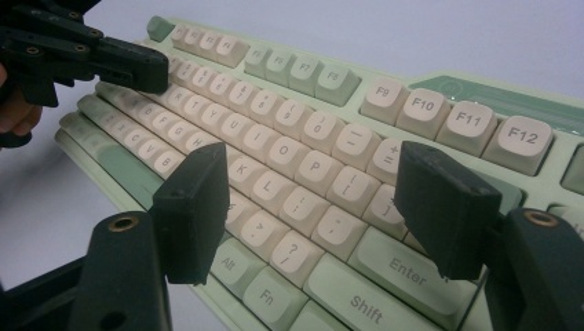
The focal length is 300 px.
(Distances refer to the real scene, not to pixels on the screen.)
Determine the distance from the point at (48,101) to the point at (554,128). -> The distance of the point at (48,101) from the point at (554,128) is about 25.6 cm.
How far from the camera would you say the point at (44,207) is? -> The point at (44,207) sits 22.8 cm from the camera.
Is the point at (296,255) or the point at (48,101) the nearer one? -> Comparing the point at (296,255) and the point at (48,101), the smaller distance from the camera belongs to the point at (296,255).
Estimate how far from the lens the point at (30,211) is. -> The distance between the lens and the point at (30,211) is 23.0 cm.
